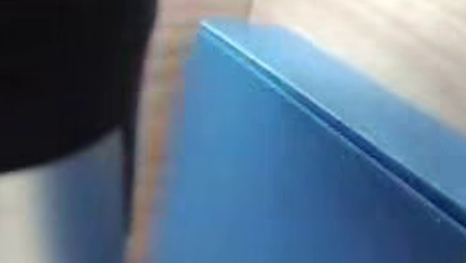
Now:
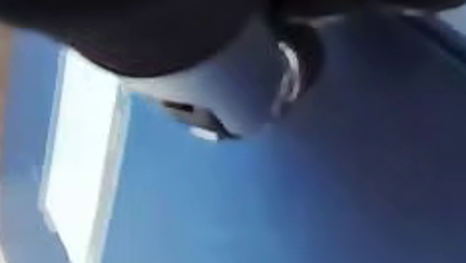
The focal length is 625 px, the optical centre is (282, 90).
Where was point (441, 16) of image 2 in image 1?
moved
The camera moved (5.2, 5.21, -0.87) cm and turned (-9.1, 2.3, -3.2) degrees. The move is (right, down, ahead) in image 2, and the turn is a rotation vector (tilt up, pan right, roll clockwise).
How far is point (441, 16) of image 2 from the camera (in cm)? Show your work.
Match in image 1: it moved, so can't triangulate
Depth ≈ 11.5 cm
